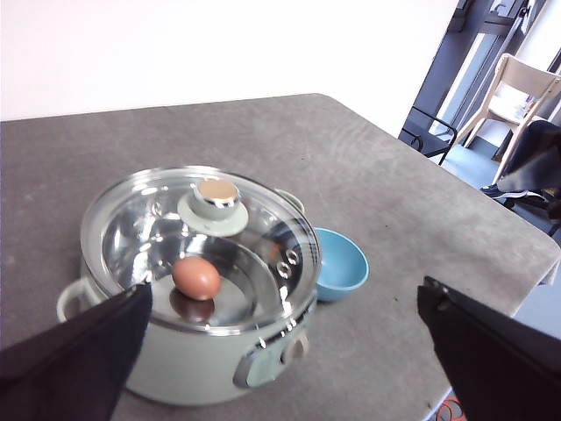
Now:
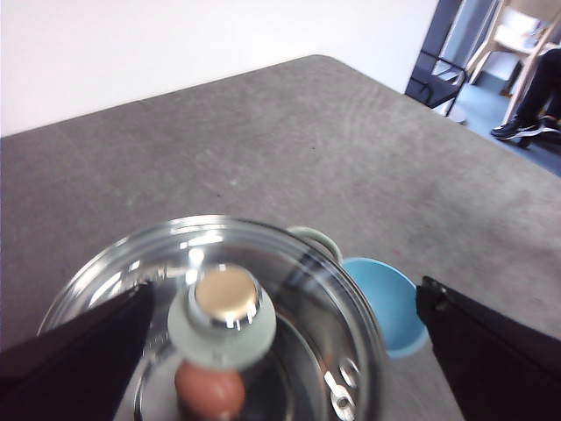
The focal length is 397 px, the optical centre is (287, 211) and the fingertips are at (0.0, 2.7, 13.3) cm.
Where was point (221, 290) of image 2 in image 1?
[214, 189]
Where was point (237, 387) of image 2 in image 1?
[216, 278]
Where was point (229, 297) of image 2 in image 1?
[218, 193]
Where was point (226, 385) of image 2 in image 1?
[208, 275]
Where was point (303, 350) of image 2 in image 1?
[263, 270]
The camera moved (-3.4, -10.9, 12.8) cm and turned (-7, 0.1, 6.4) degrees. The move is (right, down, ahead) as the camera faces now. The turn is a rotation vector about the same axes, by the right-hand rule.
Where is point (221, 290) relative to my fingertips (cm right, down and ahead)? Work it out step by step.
In image 1: (214, 189)
Lens distortion: small
Without the rotation = (214, 189) rotated by (7, -0.1, -6.4) degrees = (208, 148)
Disparity in y = 148 - 290 = -142 px
Pixels from centre = 148 - 211 = -63 px
Depth = (focal length * move down - pixels from centre * move ahead) / disparity = (397 * (-10.9) - (-63) * 12.8) / (-142) = (-4327.3 - (-806.4)) / (-142) = -3520.9 / (-142) = 24.8 cm
Right of the camera = (x - centre x) * depth / focal length = (221 - 287) * 24.8 / 397 = -4.1 cm
Down from the camera = (y - centre y) * depth / focal length = (290 - 211) * 24.8 / 397 = 4.9 cm
From the fingertips = (right, down, depth) - fingertips = (-4.1, 4.9, 24.8) - (0.0, 2.7, 13.3) = (-4.1, 2.2, 11.5) cm
Between the fingers? no
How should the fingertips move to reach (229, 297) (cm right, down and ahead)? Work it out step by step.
In image 1: (218, 193)
Lens distortion: small
Without the rotation = (218, 193) rotated by (7, -0.1, -6.4) degrees = (212, 152)
Disparity in y = 152 - 297 = -145 px
Pixels from centre = 152 - 211 = -59 px
Depth = (focal length * move down - pixels from centre * move ahead) / disparity = (397 * (-10.9) - (-59) * 12.8) / (-145) = (-4327.3 - (-755.2)) / (-145) = -3572.1 / (-145) = 24.6 cm
Right of the camera = (x - centre x) * depth / focal length = (229 - 287) * 24.6 / 397 = -3.6 cm
Down from the camera = (y - centre y) * depth / focal length = (297 - 211) * 24.6 / 397 = 5.3 cm
From the fingertips = (right, down, depth) - fingertips = (-3.6, 5.3, 24.6) - (0.0, 2.7, 13.3) = (-3.6, 2.6, 11.3) cm
Between the fingers? no
